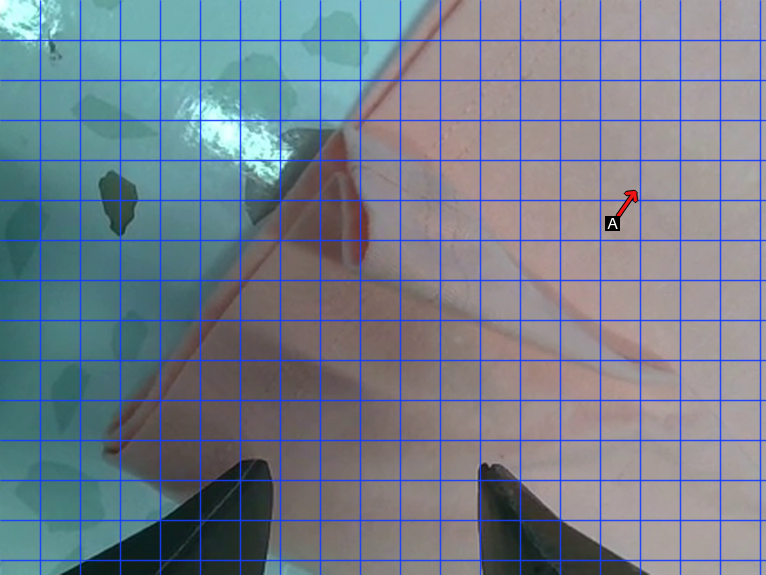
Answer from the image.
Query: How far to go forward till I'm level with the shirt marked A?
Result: approx. 8.2 centimeters
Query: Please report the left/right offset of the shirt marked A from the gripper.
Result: right 7.1 centimeters
